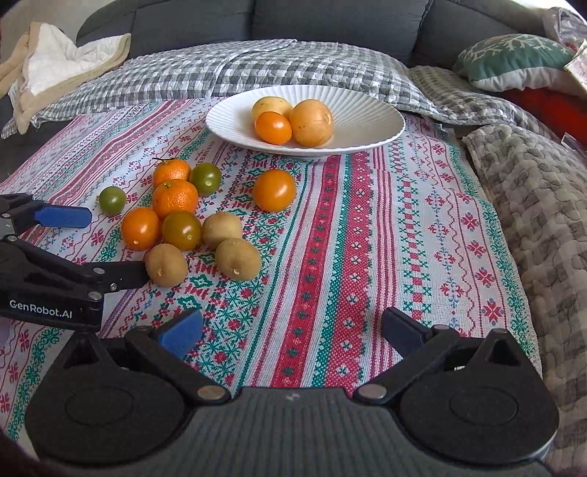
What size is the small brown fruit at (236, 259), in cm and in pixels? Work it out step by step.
Physical span ≈ 2.8 cm
Edge pixels: (215, 259), (261, 259)
Span in the image = 261 - 215 = 46 px
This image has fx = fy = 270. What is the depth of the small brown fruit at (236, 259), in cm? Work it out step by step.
Distance from the camera = focal length · physical span / span in the image = 270 · 2.8 / 46 = 16.4 cm
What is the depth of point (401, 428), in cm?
4.3
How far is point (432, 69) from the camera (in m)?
0.579
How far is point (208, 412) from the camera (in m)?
0.048
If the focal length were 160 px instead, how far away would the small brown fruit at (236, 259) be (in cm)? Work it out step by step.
Distance from the camera = focal length · physical span / span in the image = 160 · 2.8 / 46 = 9.7 cm
